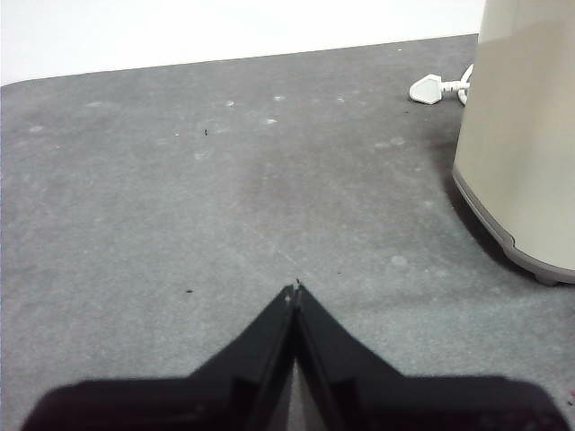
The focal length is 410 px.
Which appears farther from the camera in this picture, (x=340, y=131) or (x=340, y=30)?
(x=340, y=30)

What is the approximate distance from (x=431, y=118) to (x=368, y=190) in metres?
0.165

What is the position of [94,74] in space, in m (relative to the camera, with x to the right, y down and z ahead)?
(-0.323, -0.229, 0.665)

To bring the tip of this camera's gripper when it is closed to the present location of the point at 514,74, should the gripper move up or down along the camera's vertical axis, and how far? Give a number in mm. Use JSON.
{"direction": "up", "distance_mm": 107}

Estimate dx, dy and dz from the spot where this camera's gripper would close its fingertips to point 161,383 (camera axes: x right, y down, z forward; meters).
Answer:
(-0.018, -0.003, -0.075)

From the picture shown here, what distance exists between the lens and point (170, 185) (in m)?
0.383

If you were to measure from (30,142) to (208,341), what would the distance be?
14.98 inches

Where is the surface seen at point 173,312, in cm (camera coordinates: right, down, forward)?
(-7.7, 6.1, 26.1)

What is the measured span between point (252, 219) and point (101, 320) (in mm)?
131

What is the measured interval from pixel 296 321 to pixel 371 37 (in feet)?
2.318

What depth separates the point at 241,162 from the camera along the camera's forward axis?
411 mm

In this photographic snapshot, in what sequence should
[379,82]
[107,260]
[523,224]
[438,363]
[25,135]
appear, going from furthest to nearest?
[379,82]
[25,135]
[107,260]
[523,224]
[438,363]

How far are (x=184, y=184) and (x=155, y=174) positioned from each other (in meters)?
0.038

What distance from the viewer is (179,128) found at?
0.483m

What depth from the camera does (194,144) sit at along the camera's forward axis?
0.448m

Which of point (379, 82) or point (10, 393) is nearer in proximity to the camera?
point (10, 393)

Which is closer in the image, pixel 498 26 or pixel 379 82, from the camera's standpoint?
pixel 498 26

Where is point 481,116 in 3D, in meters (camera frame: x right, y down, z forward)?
(0.127, -0.068, 0.278)

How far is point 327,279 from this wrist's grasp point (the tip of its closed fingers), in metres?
0.145

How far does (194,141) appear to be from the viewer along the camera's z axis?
0.454m

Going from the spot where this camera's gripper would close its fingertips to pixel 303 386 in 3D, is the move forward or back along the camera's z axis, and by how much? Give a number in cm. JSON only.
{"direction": "back", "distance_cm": 2.3}

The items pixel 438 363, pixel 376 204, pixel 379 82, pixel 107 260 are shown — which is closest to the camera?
pixel 438 363

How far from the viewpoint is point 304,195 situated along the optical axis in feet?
1.175

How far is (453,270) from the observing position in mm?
274

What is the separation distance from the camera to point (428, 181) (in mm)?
362

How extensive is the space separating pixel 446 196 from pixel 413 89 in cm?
21.6

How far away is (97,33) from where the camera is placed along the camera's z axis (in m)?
0.638
